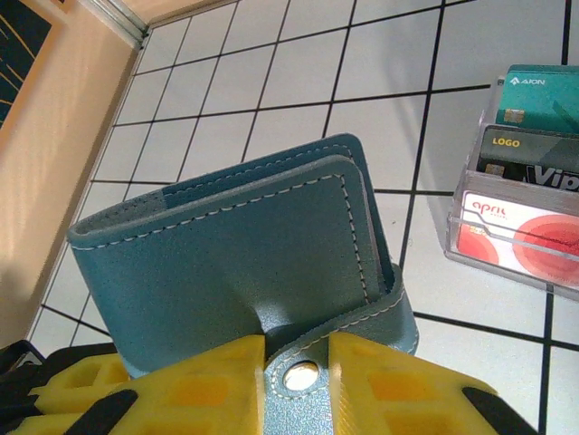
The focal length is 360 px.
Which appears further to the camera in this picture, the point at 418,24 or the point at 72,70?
the point at 72,70

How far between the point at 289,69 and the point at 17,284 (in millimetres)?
542

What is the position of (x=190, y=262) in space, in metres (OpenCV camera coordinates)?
(-0.021, 0.009, 0.075)

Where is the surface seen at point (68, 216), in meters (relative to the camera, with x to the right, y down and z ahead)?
(-0.384, -0.009, 0.616)

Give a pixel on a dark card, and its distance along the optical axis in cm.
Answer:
[534,159], 22.1 cm

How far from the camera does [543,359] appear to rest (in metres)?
0.227

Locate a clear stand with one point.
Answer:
(455, 240)

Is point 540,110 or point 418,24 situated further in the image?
point 418,24

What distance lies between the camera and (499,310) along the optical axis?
0.247 metres

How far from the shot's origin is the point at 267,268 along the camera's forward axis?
3.04 inches

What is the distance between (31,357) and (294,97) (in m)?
0.349

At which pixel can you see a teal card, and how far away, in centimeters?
(543,95), 21.8 centimeters

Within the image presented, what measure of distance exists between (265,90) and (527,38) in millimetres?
270

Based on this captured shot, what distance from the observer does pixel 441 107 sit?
318 mm

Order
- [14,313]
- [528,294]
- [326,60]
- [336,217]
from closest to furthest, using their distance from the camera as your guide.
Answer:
[336,217] → [528,294] → [326,60] → [14,313]

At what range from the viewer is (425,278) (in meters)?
0.277

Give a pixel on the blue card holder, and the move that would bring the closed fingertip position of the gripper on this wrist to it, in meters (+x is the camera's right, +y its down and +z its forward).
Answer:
[235, 245], offset (-0.013, -0.029, -0.019)

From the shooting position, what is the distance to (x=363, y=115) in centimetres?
35.6

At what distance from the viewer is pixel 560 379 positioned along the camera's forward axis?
0.720 feet

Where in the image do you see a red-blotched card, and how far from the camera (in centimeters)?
(520, 234), 22.3 centimeters

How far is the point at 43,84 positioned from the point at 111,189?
0.231m

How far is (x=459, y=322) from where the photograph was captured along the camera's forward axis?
0.841 feet
